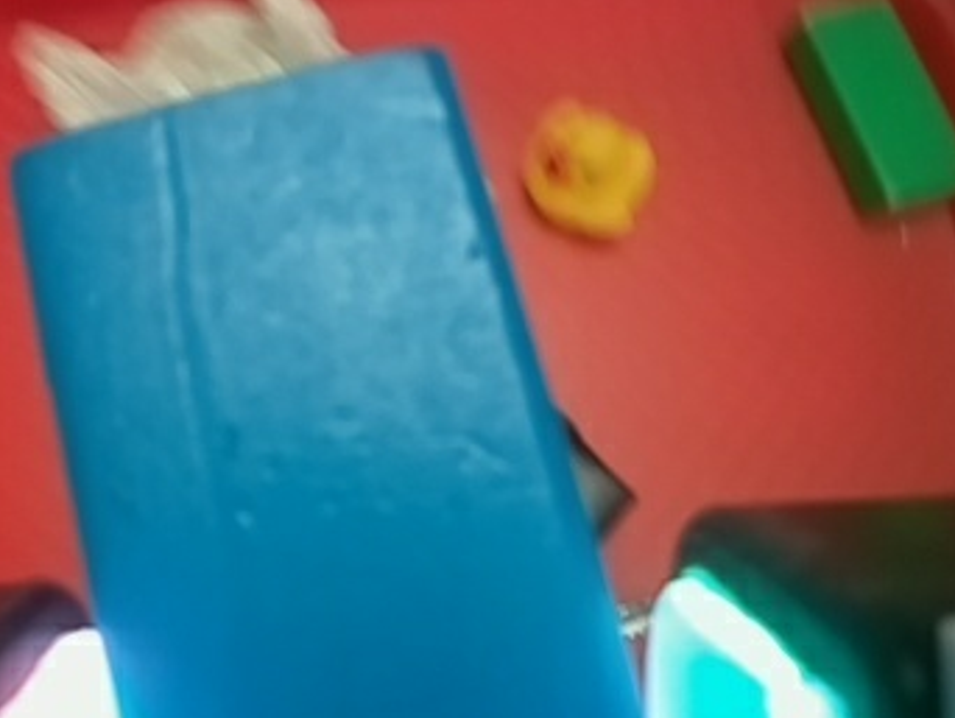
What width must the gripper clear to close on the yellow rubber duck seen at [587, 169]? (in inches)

1.4 in

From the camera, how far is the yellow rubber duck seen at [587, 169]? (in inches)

10.3 in

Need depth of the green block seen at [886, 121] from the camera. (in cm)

26.3 cm

